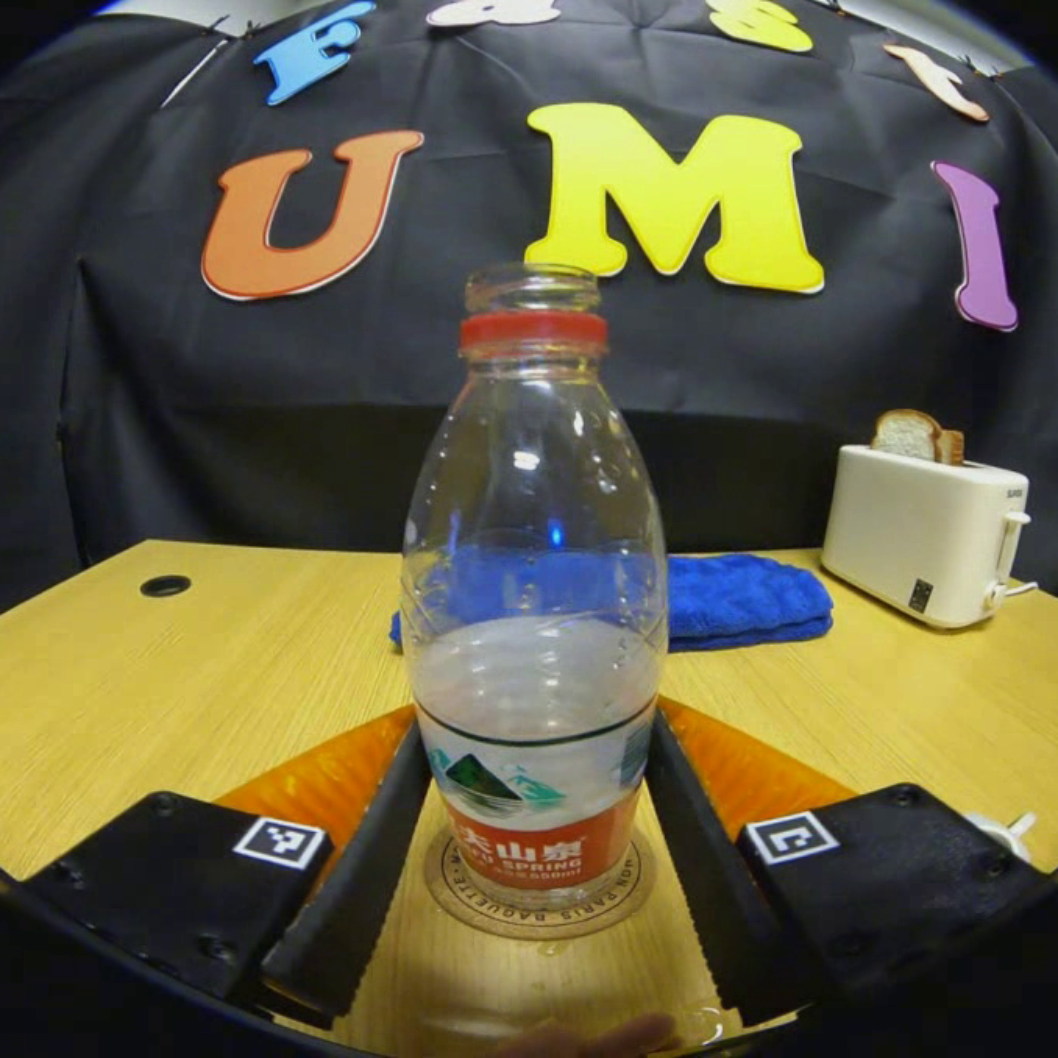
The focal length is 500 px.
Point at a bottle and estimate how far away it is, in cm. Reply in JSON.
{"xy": [529, 537], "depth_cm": 9.2}
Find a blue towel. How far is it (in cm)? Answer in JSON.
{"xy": [745, 600], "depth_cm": 33.5}
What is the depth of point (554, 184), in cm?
42.8
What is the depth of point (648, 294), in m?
0.450
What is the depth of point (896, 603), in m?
0.358
